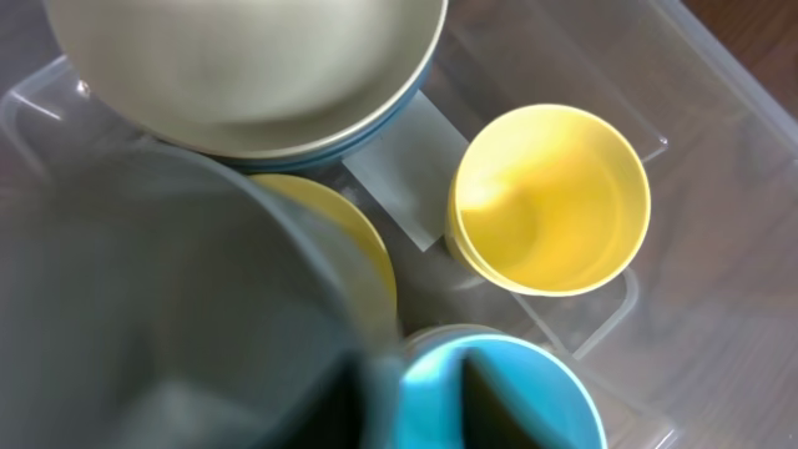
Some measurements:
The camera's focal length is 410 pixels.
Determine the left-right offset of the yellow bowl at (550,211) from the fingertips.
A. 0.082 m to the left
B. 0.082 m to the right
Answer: B
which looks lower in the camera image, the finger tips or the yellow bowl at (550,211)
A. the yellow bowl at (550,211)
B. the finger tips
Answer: B
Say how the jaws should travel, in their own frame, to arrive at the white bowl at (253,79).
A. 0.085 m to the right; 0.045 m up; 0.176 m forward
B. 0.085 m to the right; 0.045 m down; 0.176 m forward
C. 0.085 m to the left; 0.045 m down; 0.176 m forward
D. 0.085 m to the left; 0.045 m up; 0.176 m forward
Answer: D
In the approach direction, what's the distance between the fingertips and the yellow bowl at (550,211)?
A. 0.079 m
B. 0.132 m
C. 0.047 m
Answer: B
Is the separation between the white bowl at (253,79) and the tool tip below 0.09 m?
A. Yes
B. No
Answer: B
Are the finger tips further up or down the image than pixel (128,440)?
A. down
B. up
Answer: B
